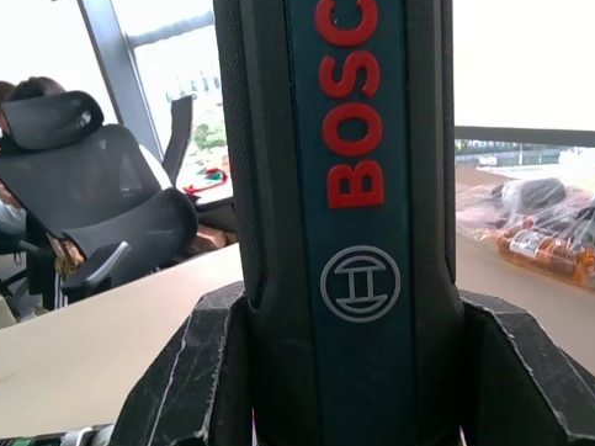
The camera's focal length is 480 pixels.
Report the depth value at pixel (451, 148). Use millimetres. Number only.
69
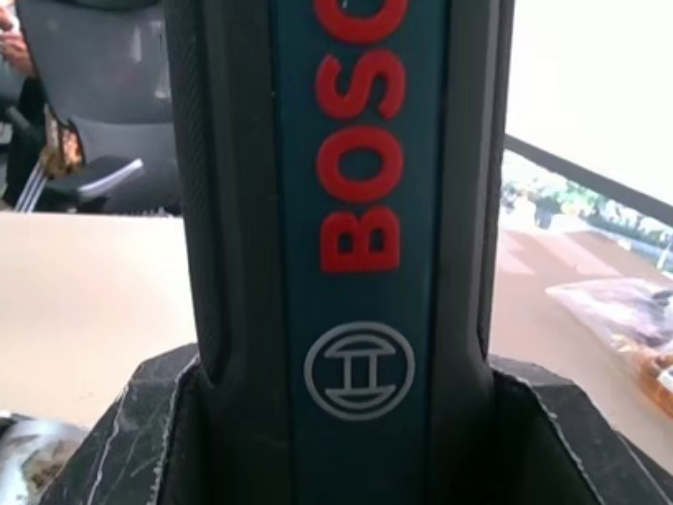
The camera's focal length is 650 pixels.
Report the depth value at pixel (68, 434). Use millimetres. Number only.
233
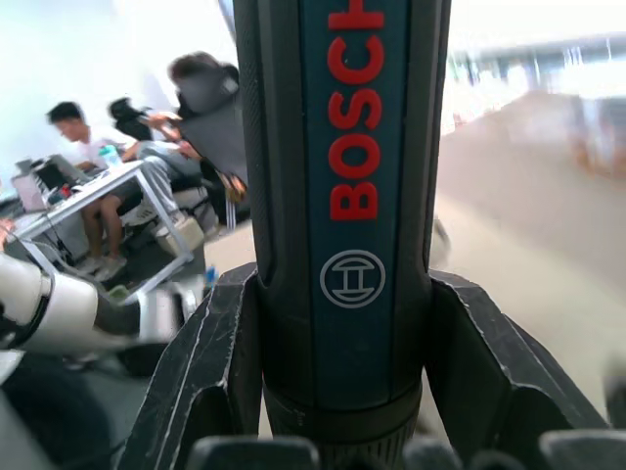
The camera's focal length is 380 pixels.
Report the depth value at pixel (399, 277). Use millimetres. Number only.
69
